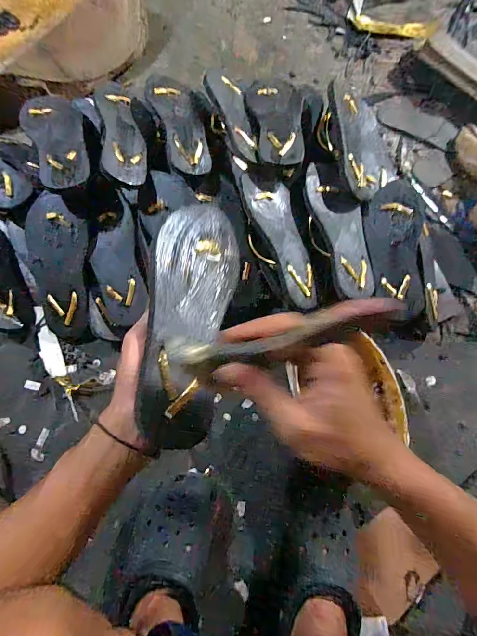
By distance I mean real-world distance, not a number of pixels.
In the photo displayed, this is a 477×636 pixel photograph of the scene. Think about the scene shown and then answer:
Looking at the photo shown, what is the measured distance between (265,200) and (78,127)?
12.82 inches

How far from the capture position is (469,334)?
2.061ft

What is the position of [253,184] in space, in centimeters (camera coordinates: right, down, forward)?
(2.4, -21.3, 57.0)

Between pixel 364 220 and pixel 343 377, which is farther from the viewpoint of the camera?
pixel 364 220

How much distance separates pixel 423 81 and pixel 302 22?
1.012 feet

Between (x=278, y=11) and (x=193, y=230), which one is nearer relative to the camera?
(x=193, y=230)

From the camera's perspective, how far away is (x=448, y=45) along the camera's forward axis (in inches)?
31.82

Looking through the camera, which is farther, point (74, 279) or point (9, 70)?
point (9, 70)

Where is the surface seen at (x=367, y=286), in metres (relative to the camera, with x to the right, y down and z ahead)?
(0.202, -0.051, 0.579)

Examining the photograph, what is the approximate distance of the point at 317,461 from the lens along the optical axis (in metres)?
0.259

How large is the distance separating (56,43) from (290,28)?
0.509 m

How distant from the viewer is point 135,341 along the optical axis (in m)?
0.308

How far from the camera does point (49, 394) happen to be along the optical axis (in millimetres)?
577

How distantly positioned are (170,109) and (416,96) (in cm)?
54.6

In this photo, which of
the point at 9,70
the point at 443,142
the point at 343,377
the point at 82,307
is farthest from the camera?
the point at 443,142

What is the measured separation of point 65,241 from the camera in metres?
0.567

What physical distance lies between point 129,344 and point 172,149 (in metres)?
0.380

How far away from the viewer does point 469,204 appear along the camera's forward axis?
69.3cm

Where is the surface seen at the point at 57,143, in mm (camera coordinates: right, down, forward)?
(-276, -267, 539)

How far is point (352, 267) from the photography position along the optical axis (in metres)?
0.581

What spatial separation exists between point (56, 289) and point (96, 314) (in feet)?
0.242

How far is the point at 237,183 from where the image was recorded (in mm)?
578

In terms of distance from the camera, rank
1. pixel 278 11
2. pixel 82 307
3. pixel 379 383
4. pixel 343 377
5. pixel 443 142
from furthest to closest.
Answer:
pixel 278 11 > pixel 443 142 > pixel 82 307 > pixel 379 383 > pixel 343 377
